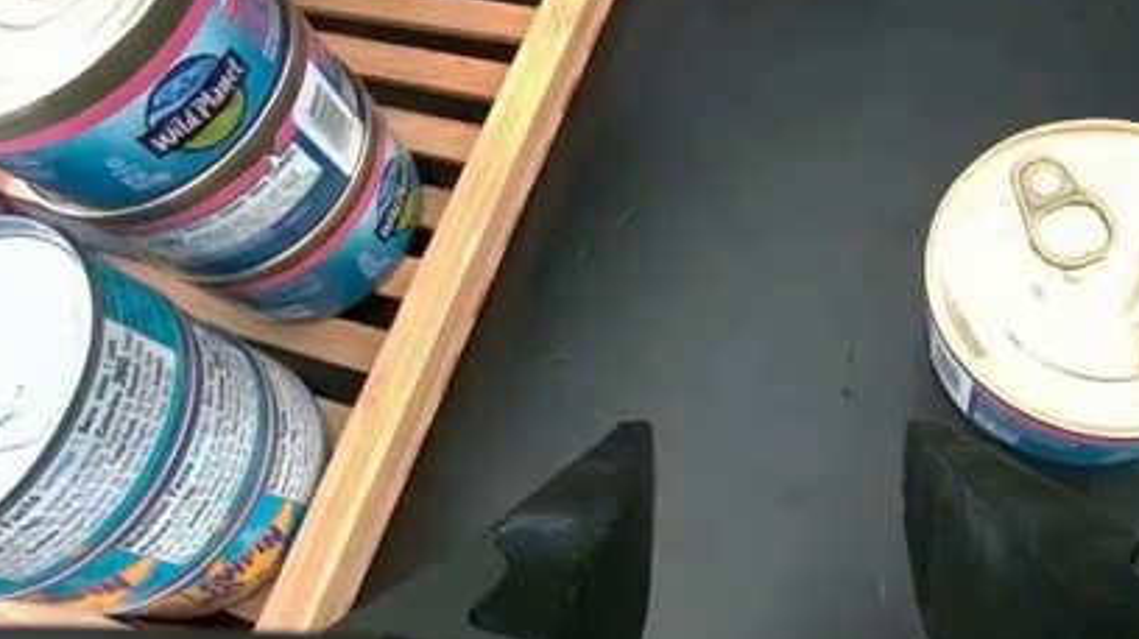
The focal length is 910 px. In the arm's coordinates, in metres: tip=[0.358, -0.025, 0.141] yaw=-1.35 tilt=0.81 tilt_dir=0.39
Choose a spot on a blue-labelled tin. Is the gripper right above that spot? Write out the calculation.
Blue-labelled tin: pixel (1112, 294)
Spot straight below the gripper: (829, 625)
Offset right in the picture ≈ 0.073 m
Offset up in the picture ≈ 0.066 m
Picture right, in the arm's axes = (cos(yaw), sin(yaw)) = (cos(-1.35), sin(-1.35)) = (0.219, -0.976)
Picture up, in the arm's axes = (-sin(yaw), cos(yaw)) = (0.976, 0.219)
Move = offset right × picture right + offset up × picture up = 0.073 × (0.219, -0.976) + 0.066 × (0.976, 0.219) = (0.080, -0.057) m
Goal = tip + move = (0.358, -0.025) + (0.080, -0.057) = (0.438, -0.082) m
Length of the move = √(0.080² + (-0.057)²) = 0.098 m
Lined up (within 0.02 m)? 0.098 ≥ 0.02, so no
